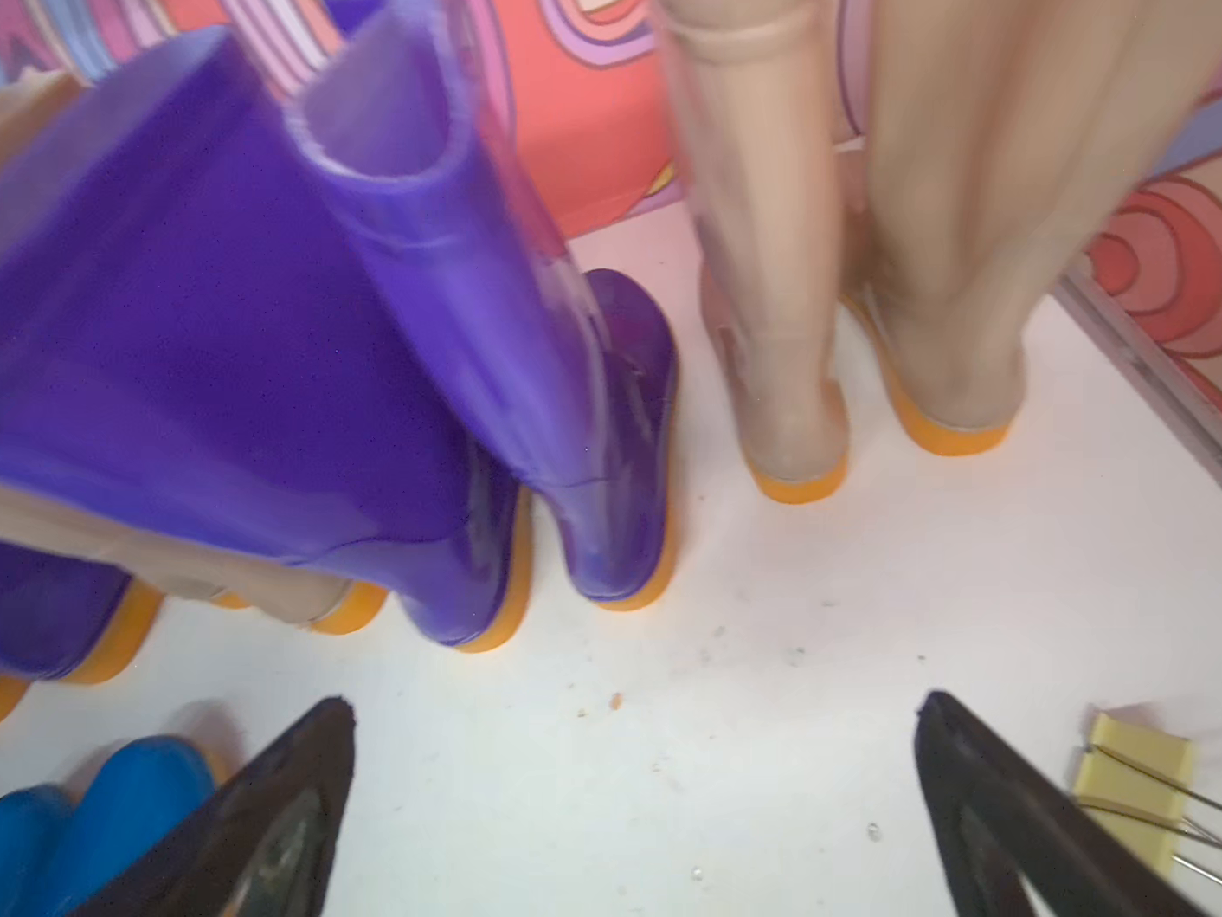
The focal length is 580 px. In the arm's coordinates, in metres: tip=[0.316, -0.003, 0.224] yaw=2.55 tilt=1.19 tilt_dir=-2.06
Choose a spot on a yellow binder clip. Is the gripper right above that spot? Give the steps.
Yellow binder clip: at (1139, 770)
Spot straight below the gripper: (759, 858)
Error right in the image ~ 0.152 m
Error up in the image ~ 0.024 m
Image right, in the arm's axes = (cos(yaw), sin(yaw)) = (cos(2.55), sin(2.55)) = (-0.830, 0.558)
Image up, in the arm's axes = (-sin(yaw), cos(yaw)) = (-0.558, -0.830)
Move = error right * image right + error up * image up = 0.152 * (-0.830, 0.558) + 0.024 * (-0.558, -0.830) = (-0.140, 0.065) m
Target = tip + move = (0.316, -0.003) + (-0.140, 0.065) = (0.176, 0.062) m
Distance to move = sqrt((-0.140)**2 + 0.065**2) = 0.154 m
Lined up (within 0.02 m)? 0.154 >= 0.02, so no
